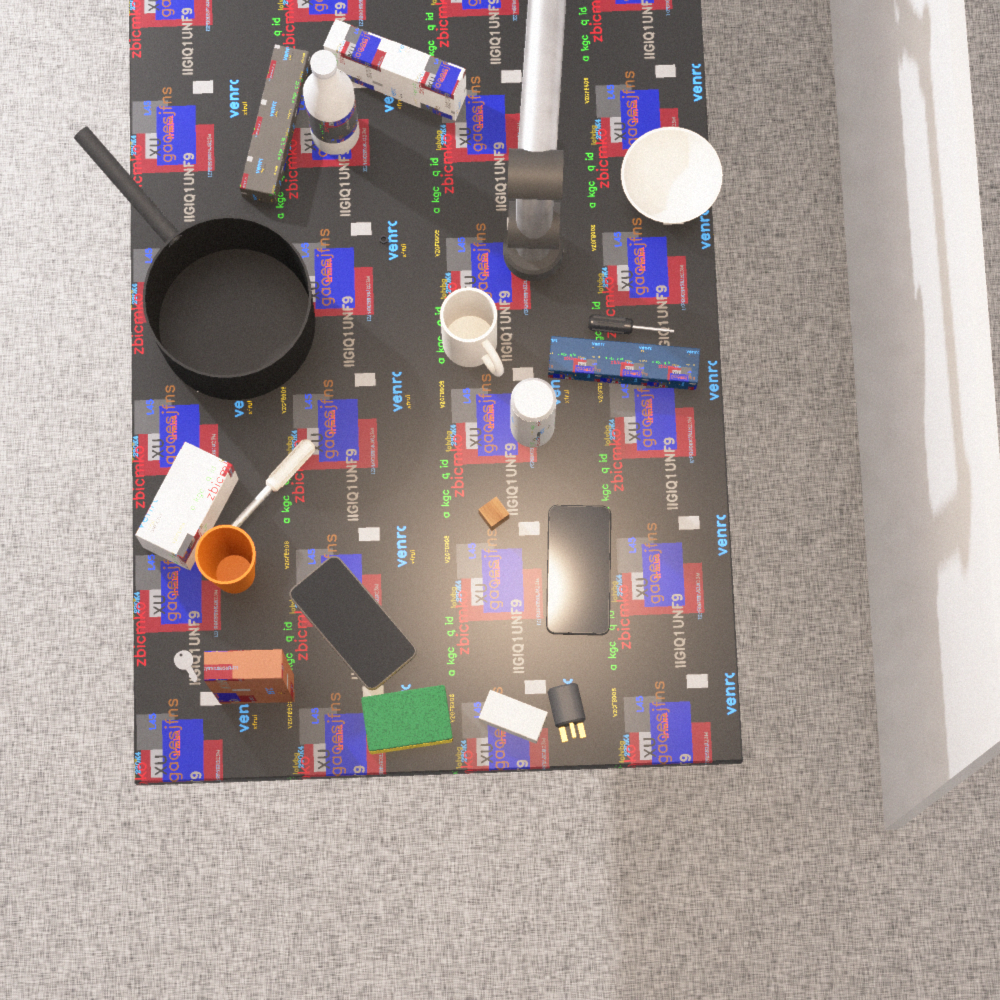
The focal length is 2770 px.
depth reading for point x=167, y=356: 3.27 m.
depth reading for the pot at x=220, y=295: 3.39 m.
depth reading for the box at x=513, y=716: 3.25 m.
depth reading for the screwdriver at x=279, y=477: 3.32 m.
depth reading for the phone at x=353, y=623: 3.29 m.
